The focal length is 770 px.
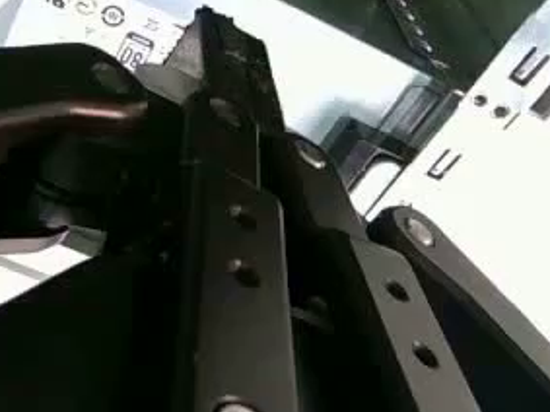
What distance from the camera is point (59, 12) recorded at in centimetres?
20.9

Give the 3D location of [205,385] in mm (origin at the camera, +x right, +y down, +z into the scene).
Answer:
(-6, 16, 70)

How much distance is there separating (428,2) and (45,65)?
204 mm

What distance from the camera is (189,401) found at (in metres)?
0.068

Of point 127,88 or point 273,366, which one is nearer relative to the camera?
point 273,366

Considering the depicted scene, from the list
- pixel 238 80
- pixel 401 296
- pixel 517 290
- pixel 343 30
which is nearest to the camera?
pixel 401 296

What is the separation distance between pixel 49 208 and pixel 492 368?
0.212 ft

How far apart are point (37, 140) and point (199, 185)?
2.4 cm

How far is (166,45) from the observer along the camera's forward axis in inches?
8.63

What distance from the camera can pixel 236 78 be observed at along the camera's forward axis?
0.460 ft

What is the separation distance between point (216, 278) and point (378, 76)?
160 millimetres

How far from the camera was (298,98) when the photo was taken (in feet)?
0.768

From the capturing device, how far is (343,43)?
8.82 inches

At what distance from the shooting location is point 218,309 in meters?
0.080

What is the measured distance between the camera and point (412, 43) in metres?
0.247

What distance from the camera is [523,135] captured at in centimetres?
43.9

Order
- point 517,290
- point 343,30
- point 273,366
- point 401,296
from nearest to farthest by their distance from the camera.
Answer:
point 273,366
point 401,296
point 343,30
point 517,290

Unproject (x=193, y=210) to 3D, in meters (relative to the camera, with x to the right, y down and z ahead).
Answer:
(-0.010, 0.001, 0.093)

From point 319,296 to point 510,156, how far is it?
36.8cm

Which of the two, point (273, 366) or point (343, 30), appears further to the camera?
point (343, 30)

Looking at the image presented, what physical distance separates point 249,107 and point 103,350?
65 millimetres

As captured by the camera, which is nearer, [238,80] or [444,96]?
[238,80]

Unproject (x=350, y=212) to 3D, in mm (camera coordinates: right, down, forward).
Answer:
(11, 1, 123)
